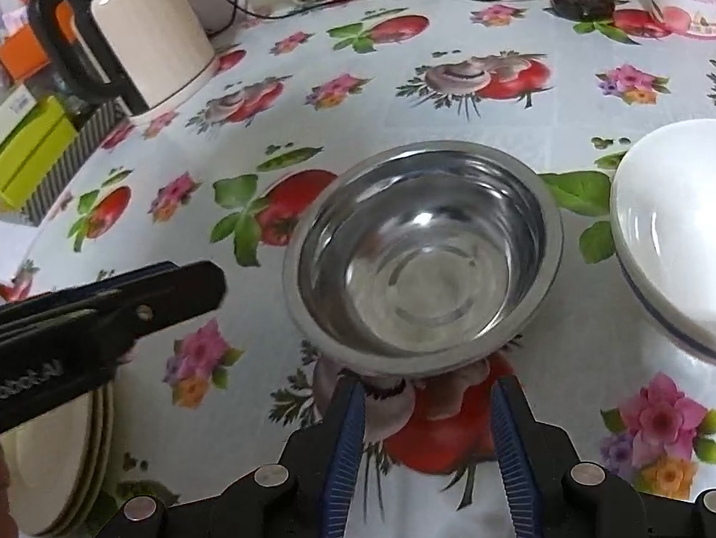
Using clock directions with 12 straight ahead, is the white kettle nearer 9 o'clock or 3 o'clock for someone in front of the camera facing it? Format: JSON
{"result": "3 o'clock"}
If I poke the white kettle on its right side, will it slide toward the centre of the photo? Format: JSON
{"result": "no"}
